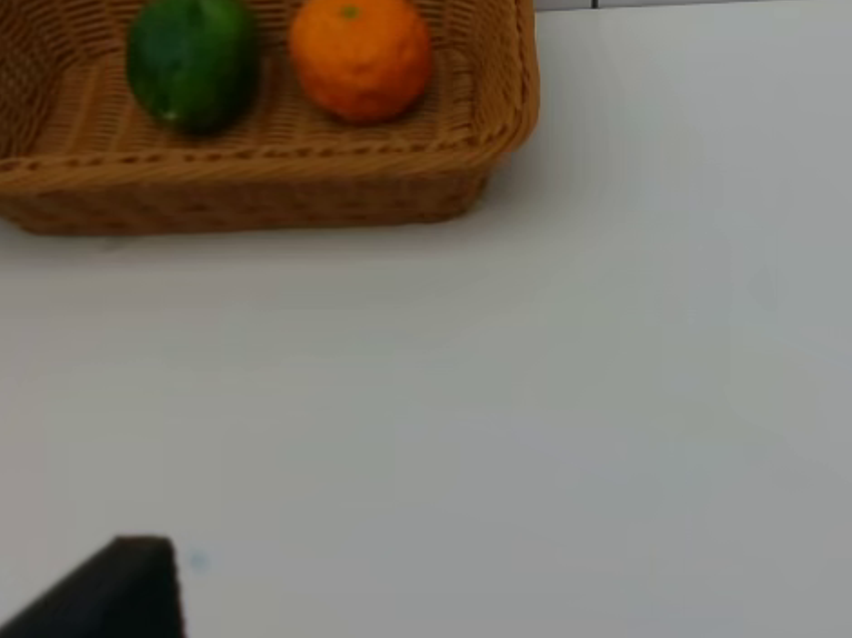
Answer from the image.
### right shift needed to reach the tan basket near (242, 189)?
No

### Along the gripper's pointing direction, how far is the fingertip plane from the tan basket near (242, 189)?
Around 0.391 metres

